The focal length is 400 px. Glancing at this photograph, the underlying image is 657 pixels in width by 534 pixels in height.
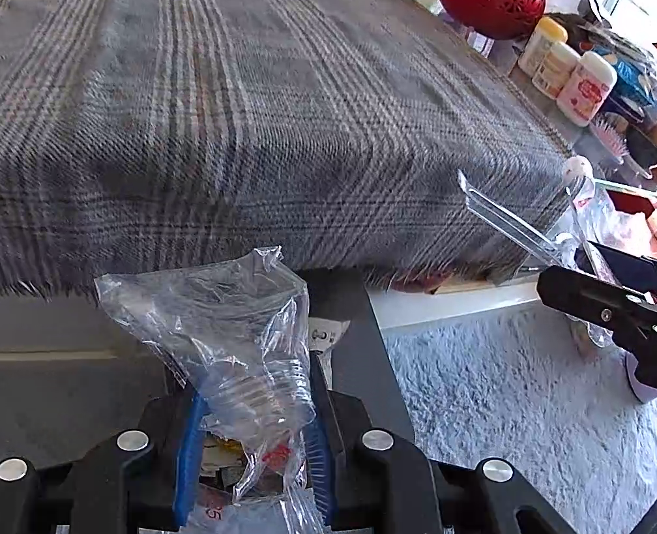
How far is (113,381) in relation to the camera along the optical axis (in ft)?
1.480

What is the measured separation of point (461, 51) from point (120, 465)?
21.66 inches

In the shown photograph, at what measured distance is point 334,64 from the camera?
0.308m

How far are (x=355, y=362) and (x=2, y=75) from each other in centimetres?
36.6

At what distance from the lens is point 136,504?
5.8cm

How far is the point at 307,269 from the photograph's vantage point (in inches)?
13.57

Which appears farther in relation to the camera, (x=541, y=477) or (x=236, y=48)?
(x=541, y=477)

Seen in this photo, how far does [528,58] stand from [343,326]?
0.503 metres

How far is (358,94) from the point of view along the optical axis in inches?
11.21

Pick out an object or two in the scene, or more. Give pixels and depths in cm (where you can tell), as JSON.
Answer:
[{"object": "black post", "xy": [347, 327], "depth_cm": 38.0}, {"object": "plaid-covered table", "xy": [157, 105], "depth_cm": 21.2}, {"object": "crumpled clear plastic bag", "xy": [229, 340]}]

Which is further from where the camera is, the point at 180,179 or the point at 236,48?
the point at 236,48

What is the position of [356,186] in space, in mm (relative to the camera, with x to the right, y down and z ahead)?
(20, -54, 269)

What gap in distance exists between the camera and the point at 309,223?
289 mm

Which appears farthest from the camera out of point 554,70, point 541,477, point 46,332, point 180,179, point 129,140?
point 541,477

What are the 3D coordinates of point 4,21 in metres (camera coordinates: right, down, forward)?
(-0.302, -0.247, 0.239)

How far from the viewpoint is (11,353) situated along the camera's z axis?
1.235 ft

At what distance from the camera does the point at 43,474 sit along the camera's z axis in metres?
0.057

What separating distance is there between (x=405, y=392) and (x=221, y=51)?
52.3 cm
